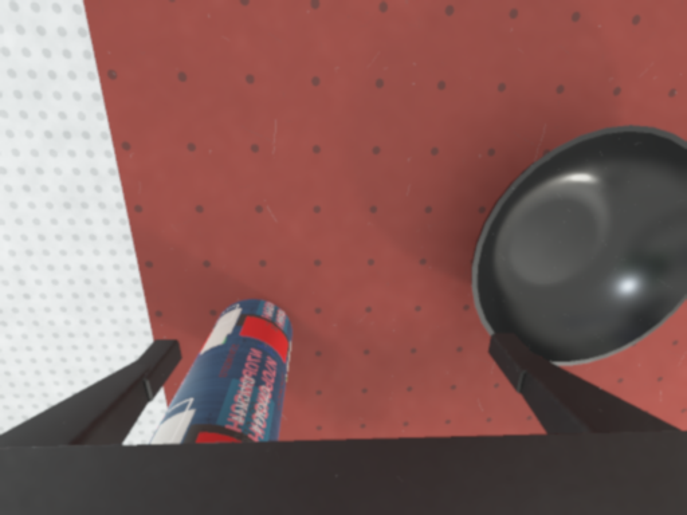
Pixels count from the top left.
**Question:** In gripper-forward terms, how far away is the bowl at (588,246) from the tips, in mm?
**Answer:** around 120 millimetres

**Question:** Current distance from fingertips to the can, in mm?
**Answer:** around 66 millimetres

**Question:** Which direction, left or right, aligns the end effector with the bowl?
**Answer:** right

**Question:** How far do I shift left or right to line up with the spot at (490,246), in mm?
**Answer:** right: 104 millimetres

